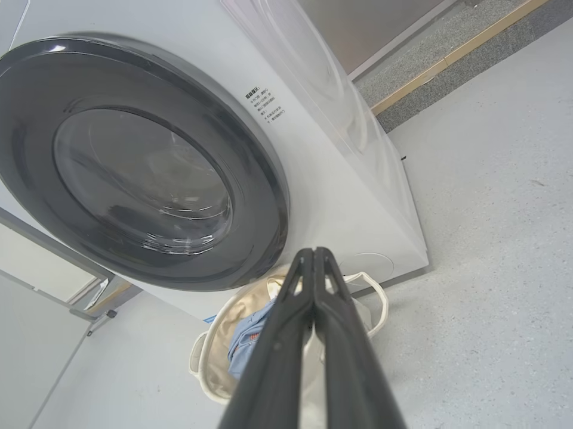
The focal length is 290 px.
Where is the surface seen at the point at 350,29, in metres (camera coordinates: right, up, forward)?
(0.253, 0.746, 1.145)

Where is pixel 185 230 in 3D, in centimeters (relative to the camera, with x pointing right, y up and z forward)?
(-20.5, -3.4, 61.4)

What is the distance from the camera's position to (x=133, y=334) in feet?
5.253

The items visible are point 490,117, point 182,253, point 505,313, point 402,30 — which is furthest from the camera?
point 402,30

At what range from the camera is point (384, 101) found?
3.254ft

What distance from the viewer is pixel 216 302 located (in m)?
0.770

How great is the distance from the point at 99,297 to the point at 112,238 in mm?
1873

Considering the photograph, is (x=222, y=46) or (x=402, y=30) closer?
(x=222, y=46)

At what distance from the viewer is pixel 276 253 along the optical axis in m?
0.532

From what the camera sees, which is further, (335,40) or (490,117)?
(335,40)

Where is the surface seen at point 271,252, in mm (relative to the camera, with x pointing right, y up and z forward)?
(-27, -71, 532)

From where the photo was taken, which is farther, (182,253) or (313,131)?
(182,253)

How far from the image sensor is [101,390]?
1.437 metres

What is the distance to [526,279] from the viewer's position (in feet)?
1.511

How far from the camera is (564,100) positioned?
62.9 centimetres

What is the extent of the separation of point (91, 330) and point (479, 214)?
96.89 inches

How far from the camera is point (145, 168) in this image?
0.530 metres

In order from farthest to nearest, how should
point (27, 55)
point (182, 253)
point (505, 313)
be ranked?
point (182, 253), point (505, 313), point (27, 55)

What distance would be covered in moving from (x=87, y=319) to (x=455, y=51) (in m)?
2.577

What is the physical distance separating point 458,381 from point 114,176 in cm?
68.4

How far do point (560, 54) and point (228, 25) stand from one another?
0.951 m

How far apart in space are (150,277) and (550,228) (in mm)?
794

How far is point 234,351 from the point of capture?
1.795 feet
